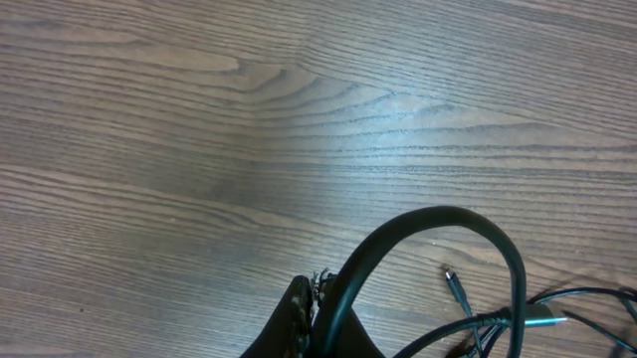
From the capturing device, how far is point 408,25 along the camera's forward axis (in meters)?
0.27

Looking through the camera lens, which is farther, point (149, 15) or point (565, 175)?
point (565, 175)

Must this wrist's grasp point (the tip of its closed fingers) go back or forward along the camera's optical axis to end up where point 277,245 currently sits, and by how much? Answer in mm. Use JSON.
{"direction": "forward", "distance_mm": 194}

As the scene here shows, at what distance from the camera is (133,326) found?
0.966ft

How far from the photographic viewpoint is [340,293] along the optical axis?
7.4cm

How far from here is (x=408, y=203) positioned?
28.8 cm

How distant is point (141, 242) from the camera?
0.936ft

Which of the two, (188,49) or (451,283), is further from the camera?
(451,283)

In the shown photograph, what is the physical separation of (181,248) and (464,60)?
0.972 ft

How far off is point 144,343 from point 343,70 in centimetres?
30.6

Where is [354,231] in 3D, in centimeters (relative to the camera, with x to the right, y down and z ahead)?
(3.1, 4.6, 29.0)

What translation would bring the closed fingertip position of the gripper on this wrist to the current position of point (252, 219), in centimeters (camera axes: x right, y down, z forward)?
(-5.9, 0.1, 19.1)

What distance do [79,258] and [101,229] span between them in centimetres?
3.4

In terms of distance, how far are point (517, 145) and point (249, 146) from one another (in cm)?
23.6

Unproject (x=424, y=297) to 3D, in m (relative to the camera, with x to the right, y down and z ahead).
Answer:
(0.097, 0.110, 0.299)

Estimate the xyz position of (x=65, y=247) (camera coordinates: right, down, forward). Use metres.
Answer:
(-0.226, 0.060, 0.284)

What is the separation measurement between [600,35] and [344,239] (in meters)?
0.28

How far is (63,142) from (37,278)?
0.13 meters

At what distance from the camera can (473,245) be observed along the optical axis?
29.5 centimetres

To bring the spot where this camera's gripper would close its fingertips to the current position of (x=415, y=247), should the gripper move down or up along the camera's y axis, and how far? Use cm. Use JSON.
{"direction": "down", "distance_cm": 2.8}

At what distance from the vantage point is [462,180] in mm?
287

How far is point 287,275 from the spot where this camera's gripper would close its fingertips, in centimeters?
20.7

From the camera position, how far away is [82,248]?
28.5 cm

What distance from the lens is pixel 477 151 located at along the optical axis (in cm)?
28.5
